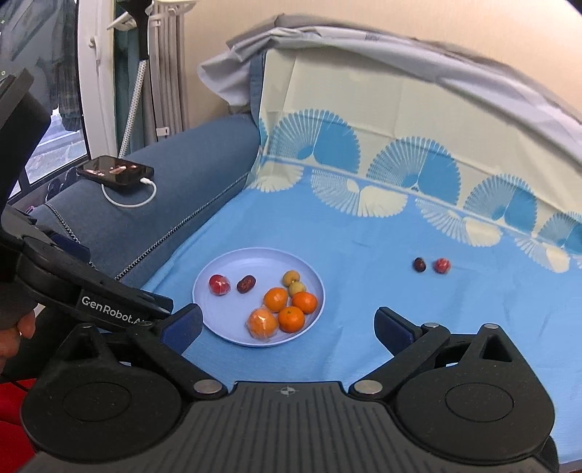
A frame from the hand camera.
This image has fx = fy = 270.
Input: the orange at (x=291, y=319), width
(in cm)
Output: 3.6
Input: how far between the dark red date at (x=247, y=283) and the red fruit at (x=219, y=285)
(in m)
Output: 0.045
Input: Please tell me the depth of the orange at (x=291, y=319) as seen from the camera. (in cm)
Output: 36.1
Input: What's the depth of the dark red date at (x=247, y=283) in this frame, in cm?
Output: 42.2
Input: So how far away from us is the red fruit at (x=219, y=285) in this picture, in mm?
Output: 405
